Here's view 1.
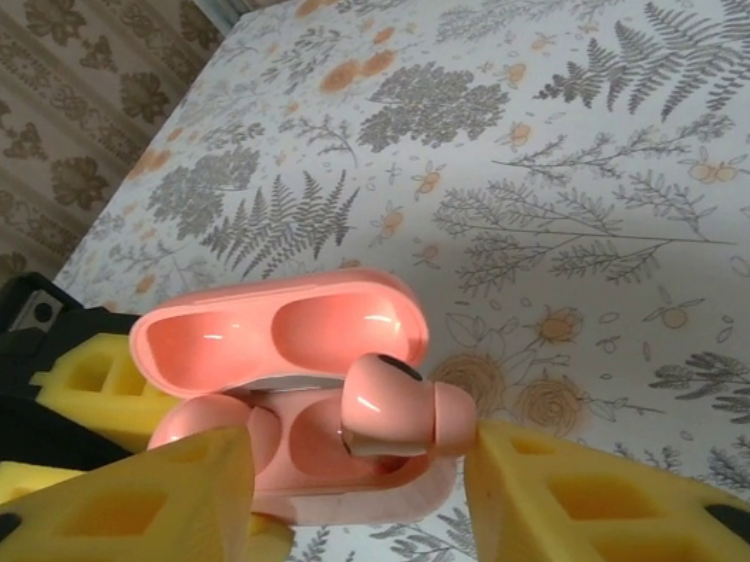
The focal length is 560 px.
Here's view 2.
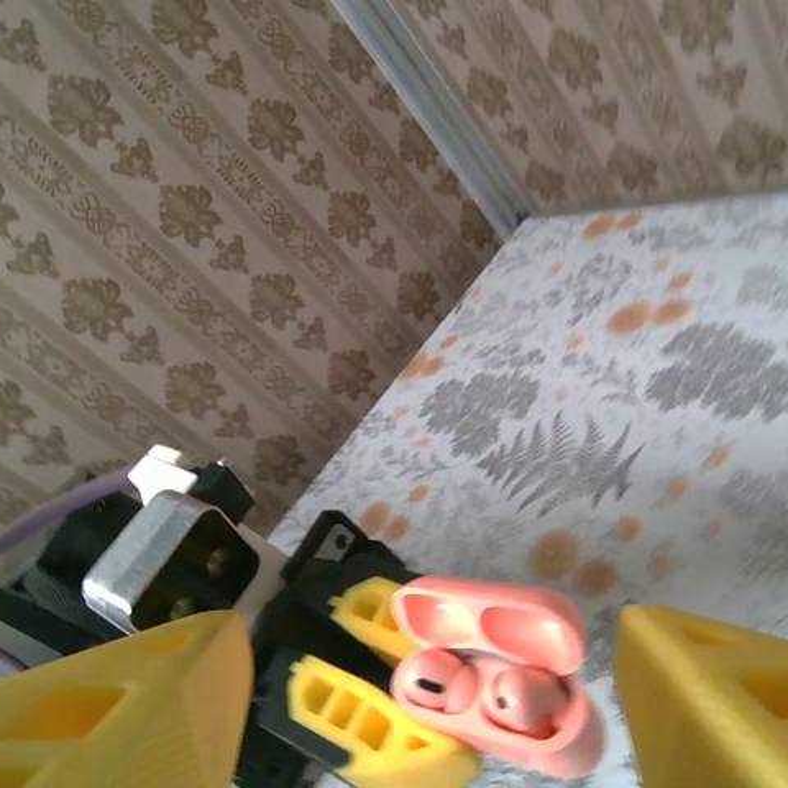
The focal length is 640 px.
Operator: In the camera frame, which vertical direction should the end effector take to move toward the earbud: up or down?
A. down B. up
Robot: A
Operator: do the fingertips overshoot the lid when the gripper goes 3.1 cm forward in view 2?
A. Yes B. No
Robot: B
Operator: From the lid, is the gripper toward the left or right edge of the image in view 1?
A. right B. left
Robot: A
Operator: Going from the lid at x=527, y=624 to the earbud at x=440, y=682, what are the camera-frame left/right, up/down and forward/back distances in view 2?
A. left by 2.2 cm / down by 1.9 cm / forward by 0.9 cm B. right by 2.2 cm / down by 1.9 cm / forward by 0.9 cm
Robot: A
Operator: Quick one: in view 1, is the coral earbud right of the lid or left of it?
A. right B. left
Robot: A
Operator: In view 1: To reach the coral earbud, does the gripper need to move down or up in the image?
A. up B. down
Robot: A
